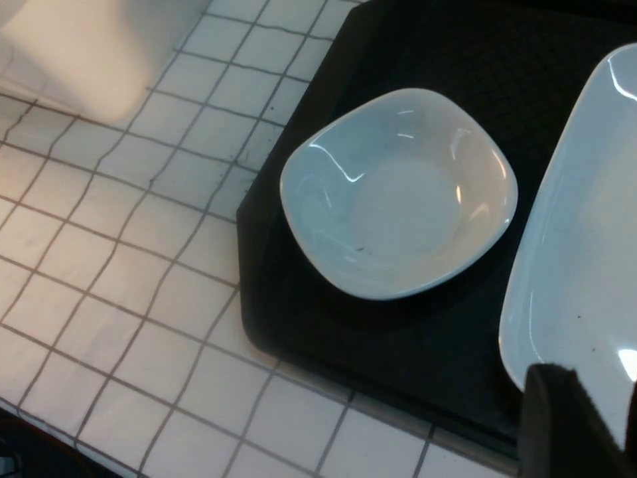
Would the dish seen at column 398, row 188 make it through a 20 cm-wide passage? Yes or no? yes
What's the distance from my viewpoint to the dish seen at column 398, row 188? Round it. approximately 38 cm
